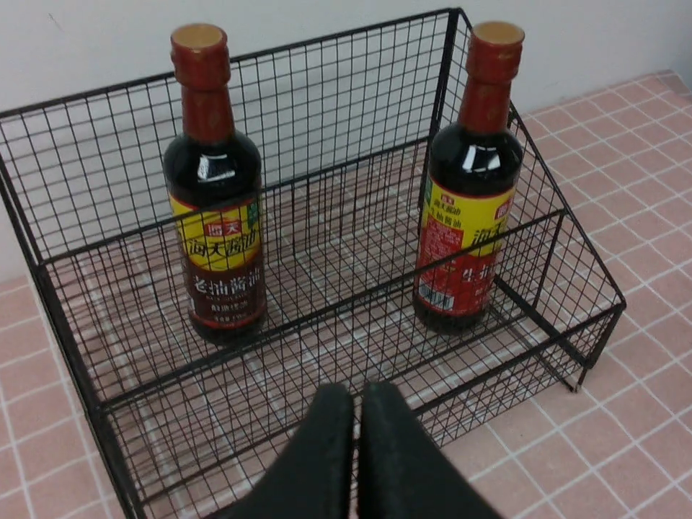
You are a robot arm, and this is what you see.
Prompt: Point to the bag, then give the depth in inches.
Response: Not in view.

Prompt: Estimate depth: the spot at (123,64). Use inches.
Response: 21.8

Prompt: Find the red-label bottle. Give the pixel, then the depth in inches.
Response: (472,209), 18.3 inches

